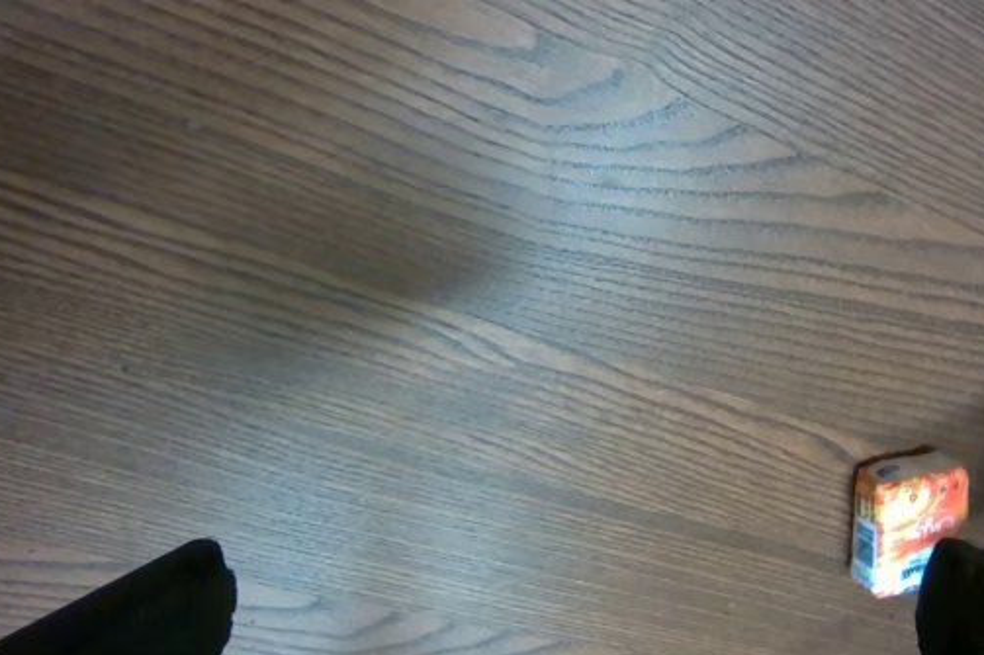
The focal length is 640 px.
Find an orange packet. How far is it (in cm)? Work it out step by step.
Pixel: (912, 489)
Opposite edges: (907, 590), (913, 453)
Size in pixels = sqrt((913 - 907)**2 + (590 - 453)**2) = 137 px
Physical size ~ 7.6 cm
Depth = focal length * physical size / size in pixels = 640 * 7.6 / 137 = 35.5 cm
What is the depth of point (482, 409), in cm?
30.3
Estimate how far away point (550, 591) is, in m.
0.343
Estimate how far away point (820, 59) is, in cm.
27.8
